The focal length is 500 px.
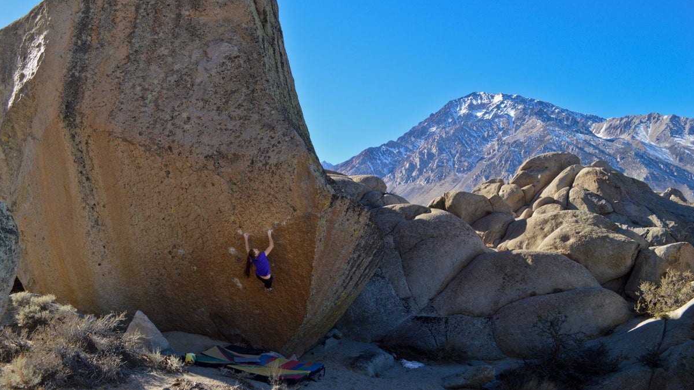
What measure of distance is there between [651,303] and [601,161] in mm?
17272

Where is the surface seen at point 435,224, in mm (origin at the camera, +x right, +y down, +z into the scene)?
(2206, 743, 12476)

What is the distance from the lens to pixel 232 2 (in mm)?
7855

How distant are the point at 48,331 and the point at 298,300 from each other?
3.40 meters

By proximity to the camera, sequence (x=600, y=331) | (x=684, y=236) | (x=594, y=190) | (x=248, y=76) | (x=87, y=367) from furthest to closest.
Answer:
(x=594, y=190), (x=684, y=236), (x=600, y=331), (x=248, y=76), (x=87, y=367)

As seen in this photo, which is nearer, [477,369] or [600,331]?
[477,369]

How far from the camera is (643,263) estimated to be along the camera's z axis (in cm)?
1177

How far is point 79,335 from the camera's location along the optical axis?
6.07 m

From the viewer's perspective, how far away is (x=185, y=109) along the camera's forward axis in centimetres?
750

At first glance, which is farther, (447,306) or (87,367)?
(447,306)

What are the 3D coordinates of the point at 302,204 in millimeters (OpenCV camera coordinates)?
(-627, 136, 7133)

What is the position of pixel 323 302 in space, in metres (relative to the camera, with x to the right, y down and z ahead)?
(-0.38, 1.76, 8.24)

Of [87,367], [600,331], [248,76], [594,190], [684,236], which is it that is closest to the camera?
[87,367]

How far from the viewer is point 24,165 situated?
8.18 m

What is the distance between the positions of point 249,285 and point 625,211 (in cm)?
1493

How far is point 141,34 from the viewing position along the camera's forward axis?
788 centimetres

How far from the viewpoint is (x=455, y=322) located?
35.1 ft

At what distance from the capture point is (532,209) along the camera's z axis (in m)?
20.6

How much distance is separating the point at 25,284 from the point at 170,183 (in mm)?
3602

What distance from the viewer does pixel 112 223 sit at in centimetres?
795

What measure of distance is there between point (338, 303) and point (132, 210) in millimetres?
3690

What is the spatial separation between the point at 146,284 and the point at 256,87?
369 centimetres

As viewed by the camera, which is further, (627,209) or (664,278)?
(627,209)
